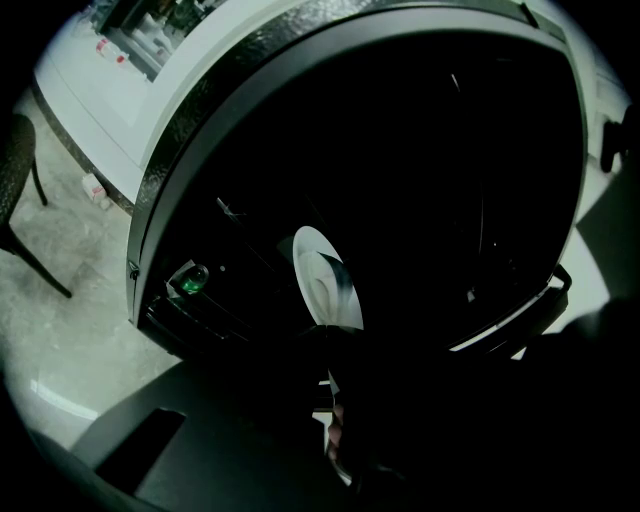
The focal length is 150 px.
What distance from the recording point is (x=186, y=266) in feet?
0.632
